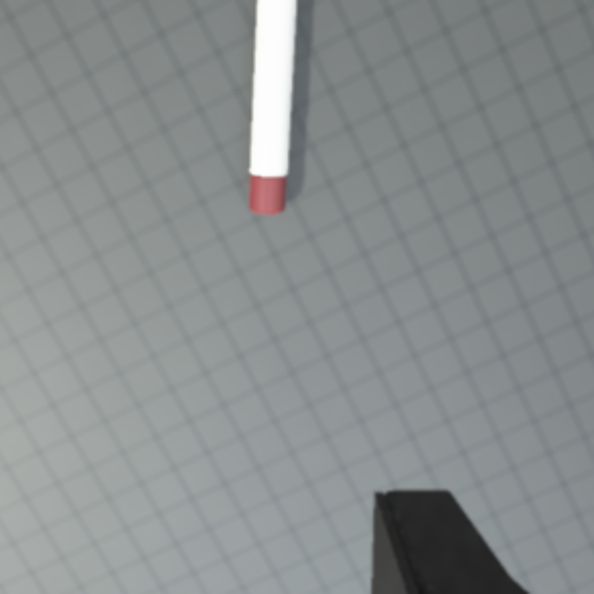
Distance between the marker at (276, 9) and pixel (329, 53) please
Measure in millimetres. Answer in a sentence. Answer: A straight line from the marker at (276, 9) to pixel (329, 53) would be 24 mm long.
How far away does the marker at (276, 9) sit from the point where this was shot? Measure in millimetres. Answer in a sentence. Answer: Relative to the camera, the marker at (276, 9) sits at a depth of 238 mm.
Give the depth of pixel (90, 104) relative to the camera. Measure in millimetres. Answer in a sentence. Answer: The distance between the lens and pixel (90, 104) is 254 mm.
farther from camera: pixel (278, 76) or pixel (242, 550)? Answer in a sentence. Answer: Between pixel (278, 76) and pixel (242, 550), the one lying at greater depth is pixel (242, 550).
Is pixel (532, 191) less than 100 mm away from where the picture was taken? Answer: Nope.
